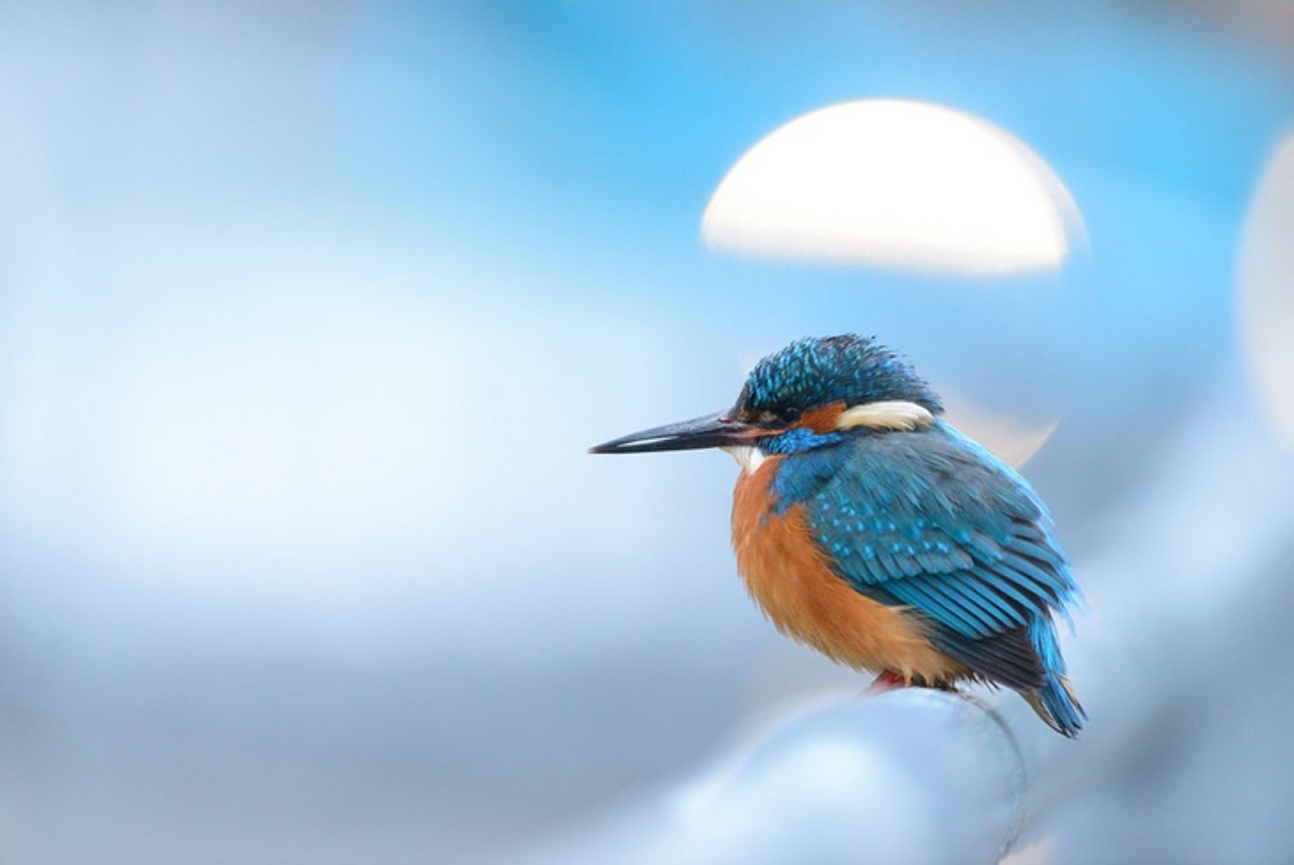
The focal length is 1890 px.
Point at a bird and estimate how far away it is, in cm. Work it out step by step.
Location: (887, 529)
Edges: (741, 394), (1085, 713)
Size in the image = √((1085 - 741)² + (713 - 394)²) = 469 px
Actual size ≈ 12.2 cm
Distance from the camera = focal length · actual size / size in the image = 1890 · 12.2 / 469 = 49.2 cm
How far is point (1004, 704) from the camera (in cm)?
47.3
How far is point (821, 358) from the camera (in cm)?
48.9
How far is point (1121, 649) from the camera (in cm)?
56.1
